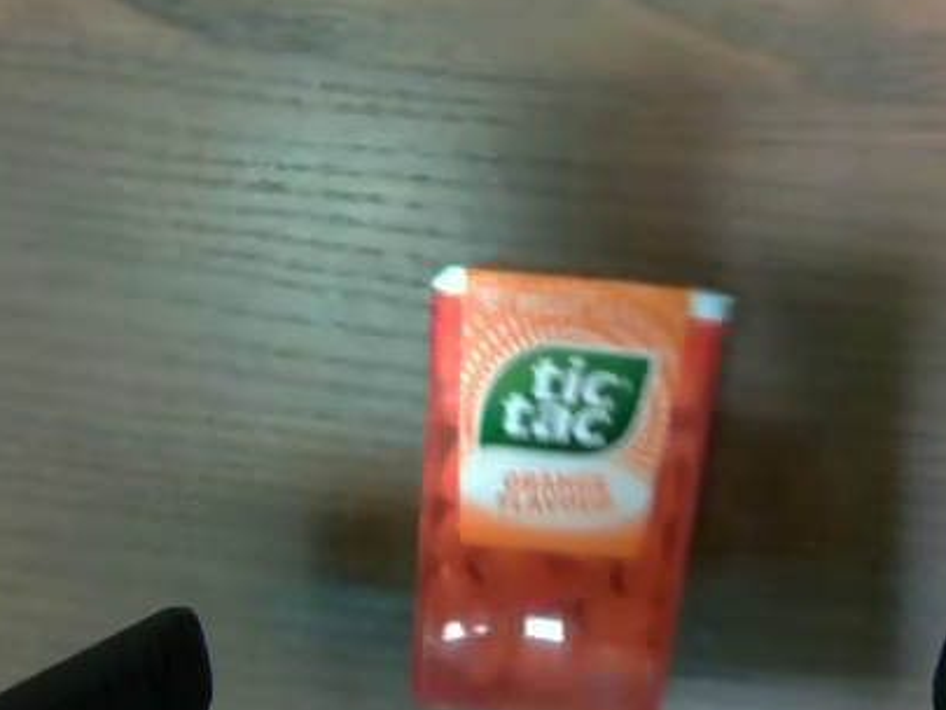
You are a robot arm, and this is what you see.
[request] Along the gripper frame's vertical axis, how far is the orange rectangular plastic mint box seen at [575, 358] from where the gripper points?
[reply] up 3.4 centimeters
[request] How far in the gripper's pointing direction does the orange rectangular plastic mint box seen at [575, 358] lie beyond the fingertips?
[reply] around 2.0 centimeters
